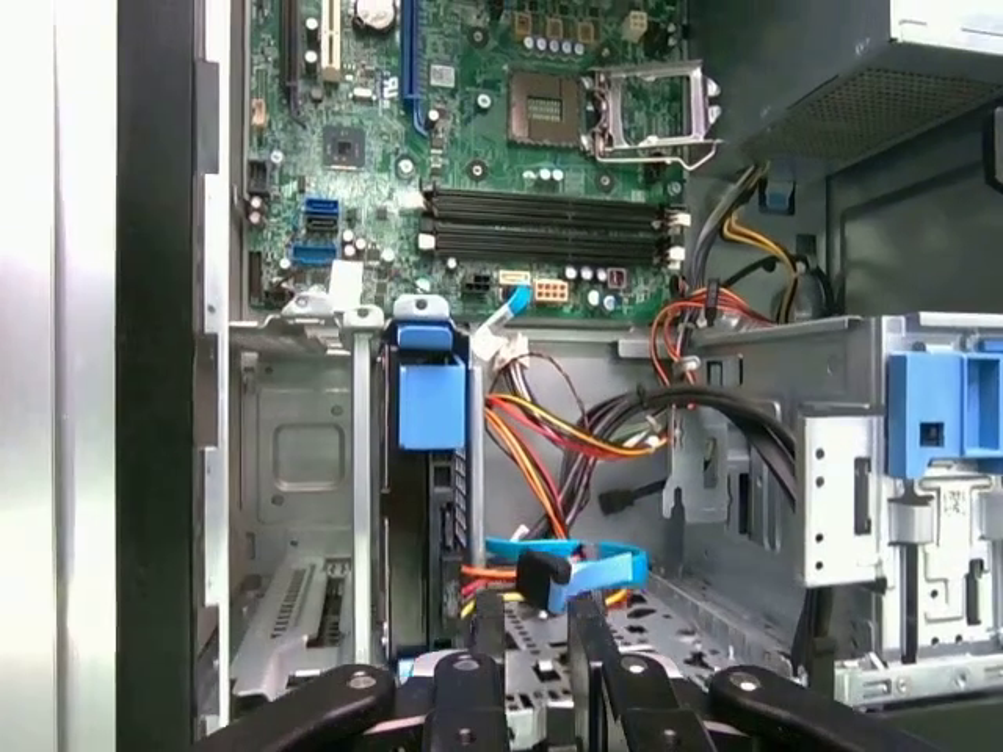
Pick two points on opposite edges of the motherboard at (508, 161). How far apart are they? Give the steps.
Actual size ≈ 23.3 cm
Edge pixels: (248, 161), (673, 161)
Size in the image = 673 − 248 = 425 px
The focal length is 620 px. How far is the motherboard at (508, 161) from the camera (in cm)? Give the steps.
Depth = focal length × actual size / size in the image = 620 × 23.3 / 425 = 34.0 cm
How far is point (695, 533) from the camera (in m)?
0.37
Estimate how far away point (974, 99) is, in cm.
28.5
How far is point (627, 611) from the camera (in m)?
0.31
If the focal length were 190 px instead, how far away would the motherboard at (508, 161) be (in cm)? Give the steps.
Depth = focal length × actual size / size in the image = 190 × 23.3 / 425 = 10.4 cm
